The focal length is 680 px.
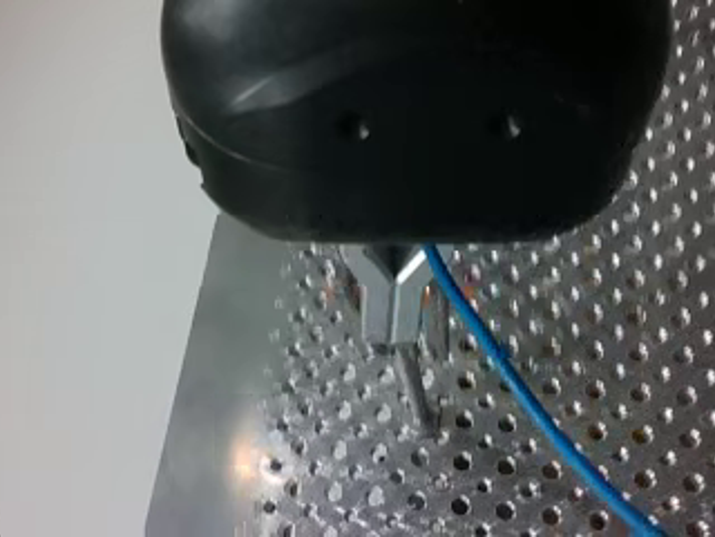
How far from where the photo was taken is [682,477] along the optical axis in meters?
0.304

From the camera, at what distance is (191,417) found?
35.2 centimetres

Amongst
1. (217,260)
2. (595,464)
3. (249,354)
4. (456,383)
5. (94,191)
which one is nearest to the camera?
(595,464)

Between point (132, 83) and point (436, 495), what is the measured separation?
343mm

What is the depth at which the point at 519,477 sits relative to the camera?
31.4cm

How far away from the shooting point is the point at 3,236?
43.3 cm

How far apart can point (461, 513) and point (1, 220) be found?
0.340 m

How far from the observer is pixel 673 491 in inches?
11.90

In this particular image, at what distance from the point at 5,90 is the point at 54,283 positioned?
0.181m

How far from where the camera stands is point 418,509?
12.44 inches

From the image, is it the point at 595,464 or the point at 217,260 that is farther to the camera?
the point at 217,260

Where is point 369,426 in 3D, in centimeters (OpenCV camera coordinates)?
(0.6, 7.8, 33.6)

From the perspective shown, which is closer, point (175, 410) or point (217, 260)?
point (175, 410)

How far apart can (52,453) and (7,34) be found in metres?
0.343

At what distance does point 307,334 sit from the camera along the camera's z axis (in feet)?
1.193

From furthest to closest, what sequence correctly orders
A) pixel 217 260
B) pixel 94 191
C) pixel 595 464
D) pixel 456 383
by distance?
1. pixel 94 191
2. pixel 217 260
3. pixel 456 383
4. pixel 595 464

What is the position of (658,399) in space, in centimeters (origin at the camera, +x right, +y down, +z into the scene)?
(14.0, 6.1, 32.1)

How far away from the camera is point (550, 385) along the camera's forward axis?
334 mm

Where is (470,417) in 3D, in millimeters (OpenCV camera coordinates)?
(55, 73, 332)

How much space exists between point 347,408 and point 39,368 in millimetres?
183

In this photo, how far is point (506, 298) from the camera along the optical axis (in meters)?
0.355

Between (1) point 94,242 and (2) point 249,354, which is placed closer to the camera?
(2) point 249,354

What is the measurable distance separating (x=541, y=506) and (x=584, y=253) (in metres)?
0.131
